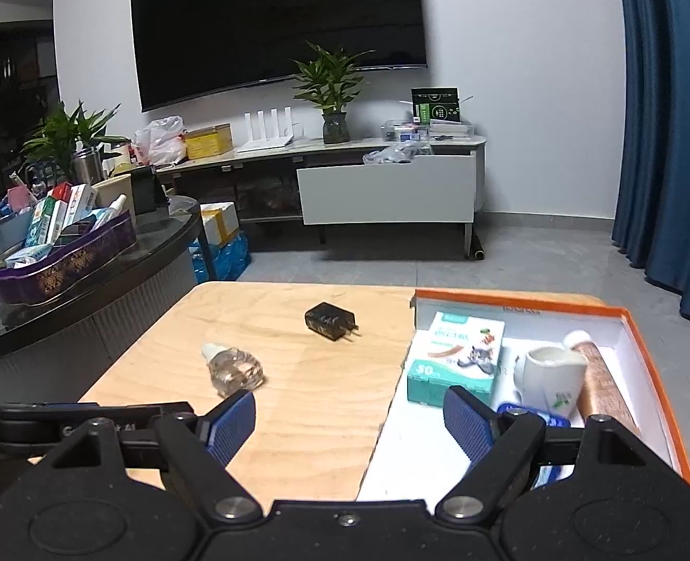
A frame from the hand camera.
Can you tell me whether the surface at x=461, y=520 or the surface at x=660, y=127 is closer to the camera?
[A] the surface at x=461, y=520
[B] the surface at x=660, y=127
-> A
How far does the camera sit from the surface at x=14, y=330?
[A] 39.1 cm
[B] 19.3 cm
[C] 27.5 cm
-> A
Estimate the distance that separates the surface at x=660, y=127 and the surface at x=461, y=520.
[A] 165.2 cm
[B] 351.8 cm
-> A
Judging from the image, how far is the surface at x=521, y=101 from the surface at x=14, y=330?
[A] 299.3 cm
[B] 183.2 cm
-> B
